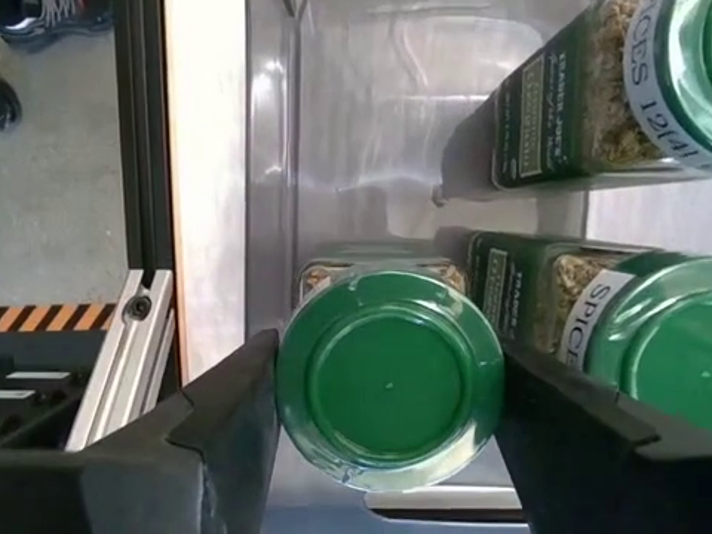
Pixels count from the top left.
Prompt: Measure the straight-line distance from the green cap at pixel column 301, row 387 to the green round-capped spice jar at pixel column 389, row 387.
Response: 1.6 cm

Prompt: Camera-to-green cap at pixel column 301, row 387 range?
Response: 8.9 cm

Prompt: please estimate depth for the spot at column 690, row 97
Response: 8.7 cm

Prompt: The green round-capped spice jar at pixel column 389, row 387 — depth?
Response: 8.8 cm

Prompt: Okay, how far behind the spot at column 459, row 466 does the spot at column 91, row 126 sit?
Response: 96.5 cm

Prompt: Identify the one closer to the camera: the spot at column 312, row 85 or the spot at column 583, row 141.
Response: the spot at column 583, row 141

Prompt: Let me know the depth of the spot at column 457, row 337.
Response: 8.8 cm

Prompt: How far would I have to move to get from the spot at column 457, row 337 to the spot at column 459, row 466 in a straight line?
Response: 2.5 cm

